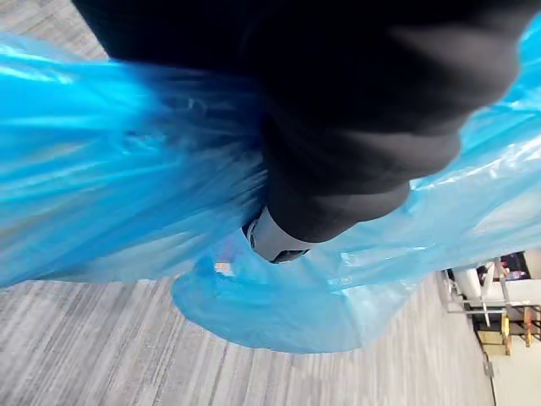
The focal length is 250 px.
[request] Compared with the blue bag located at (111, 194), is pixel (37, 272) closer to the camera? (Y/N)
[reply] N
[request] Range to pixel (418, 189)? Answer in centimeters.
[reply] Roughly 11.8 centimeters from the viewpoint.
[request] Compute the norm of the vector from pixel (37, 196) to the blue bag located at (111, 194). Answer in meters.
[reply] 0.019 meters
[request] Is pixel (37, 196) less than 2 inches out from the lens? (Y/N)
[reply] N
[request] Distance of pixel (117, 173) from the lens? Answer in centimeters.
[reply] Maybe 8.1 centimeters.
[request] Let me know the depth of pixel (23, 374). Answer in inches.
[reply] Approximately 16.9 inches.
